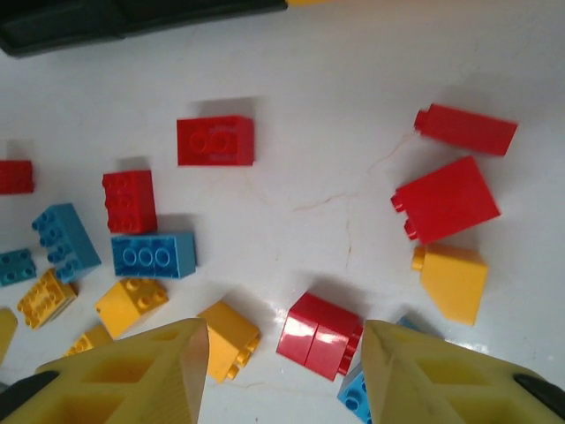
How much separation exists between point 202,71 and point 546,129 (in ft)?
0.693

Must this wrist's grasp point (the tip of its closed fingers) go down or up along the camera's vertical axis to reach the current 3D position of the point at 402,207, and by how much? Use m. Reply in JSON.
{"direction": "up", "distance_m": 0.036}

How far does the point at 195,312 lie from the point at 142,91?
17.7cm

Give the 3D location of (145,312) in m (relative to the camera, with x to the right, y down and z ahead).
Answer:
(-0.101, 0.075, 0.257)

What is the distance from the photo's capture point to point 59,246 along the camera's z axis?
11.44 inches

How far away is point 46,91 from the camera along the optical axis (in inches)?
12.17

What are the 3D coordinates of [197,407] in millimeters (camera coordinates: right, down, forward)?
(-21, 49, 85)

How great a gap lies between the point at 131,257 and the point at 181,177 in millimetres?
74

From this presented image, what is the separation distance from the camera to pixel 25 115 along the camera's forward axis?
32.4cm

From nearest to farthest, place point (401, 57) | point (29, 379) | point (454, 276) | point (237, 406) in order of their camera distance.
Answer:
1. point (29, 379)
2. point (454, 276)
3. point (401, 57)
4. point (237, 406)

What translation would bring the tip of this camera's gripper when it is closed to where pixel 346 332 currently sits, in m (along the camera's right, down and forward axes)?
(0.036, 0.036, 0.106)

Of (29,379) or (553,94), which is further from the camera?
(553,94)

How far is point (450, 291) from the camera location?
6.72 inches

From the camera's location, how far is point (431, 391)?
5.9cm

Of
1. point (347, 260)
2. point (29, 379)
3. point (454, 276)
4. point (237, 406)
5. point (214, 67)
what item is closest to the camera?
point (29, 379)

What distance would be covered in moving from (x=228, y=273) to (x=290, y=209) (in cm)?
7.0

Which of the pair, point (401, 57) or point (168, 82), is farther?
point (168, 82)

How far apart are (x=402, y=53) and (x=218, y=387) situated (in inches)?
10.58

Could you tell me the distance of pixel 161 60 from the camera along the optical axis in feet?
0.845

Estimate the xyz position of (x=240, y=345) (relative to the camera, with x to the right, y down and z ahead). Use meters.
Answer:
(-0.027, 0.088, 0.229)

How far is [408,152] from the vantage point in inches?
7.88

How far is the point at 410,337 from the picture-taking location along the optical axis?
0.262 feet

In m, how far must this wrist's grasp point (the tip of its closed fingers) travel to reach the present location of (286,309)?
0.152

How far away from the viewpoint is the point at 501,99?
0.180 meters

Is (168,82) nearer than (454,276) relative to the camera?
No

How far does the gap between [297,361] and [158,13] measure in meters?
0.229

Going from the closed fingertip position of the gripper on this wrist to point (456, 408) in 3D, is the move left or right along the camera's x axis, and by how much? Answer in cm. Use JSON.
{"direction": "right", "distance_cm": 2.8}
